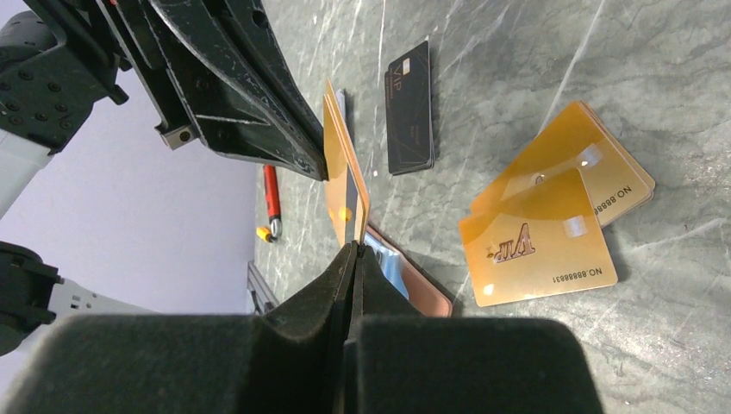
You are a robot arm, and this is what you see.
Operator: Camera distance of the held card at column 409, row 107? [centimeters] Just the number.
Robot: 28.3
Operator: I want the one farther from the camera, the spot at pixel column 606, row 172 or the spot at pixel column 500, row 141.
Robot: spot at pixel column 500, row 141
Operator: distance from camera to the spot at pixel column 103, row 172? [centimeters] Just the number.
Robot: 68.2
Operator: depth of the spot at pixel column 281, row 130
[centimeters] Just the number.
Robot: 17.7
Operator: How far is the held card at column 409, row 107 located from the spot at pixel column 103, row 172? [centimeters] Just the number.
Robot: 65.7
